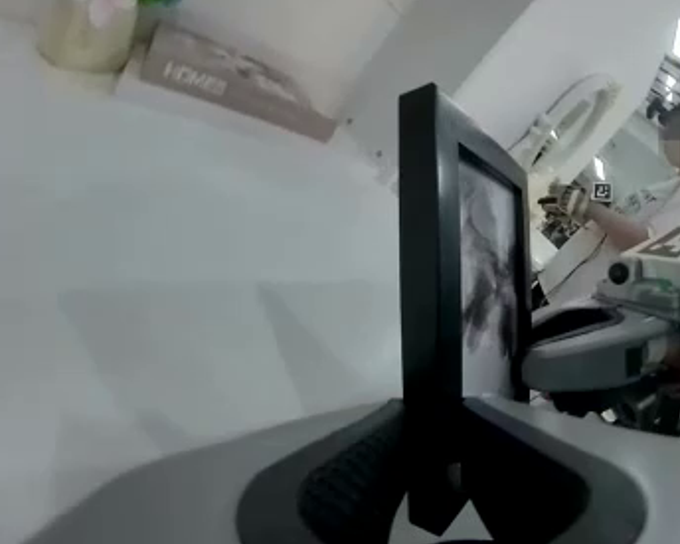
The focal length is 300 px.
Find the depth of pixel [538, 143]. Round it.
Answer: 0.99 meters
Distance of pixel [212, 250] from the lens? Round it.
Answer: 0.22 meters
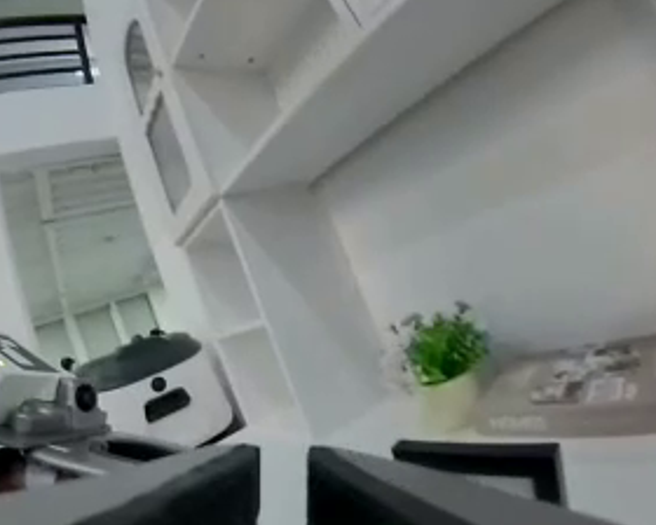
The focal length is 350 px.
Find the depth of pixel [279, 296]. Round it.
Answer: 0.68 meters
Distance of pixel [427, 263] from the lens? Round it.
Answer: 0.67 meters
